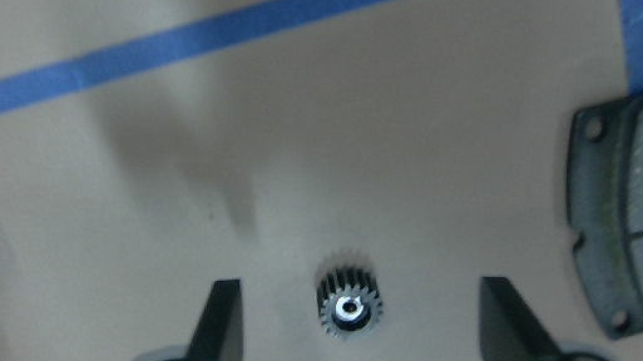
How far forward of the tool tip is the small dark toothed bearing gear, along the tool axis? 49 millimeters
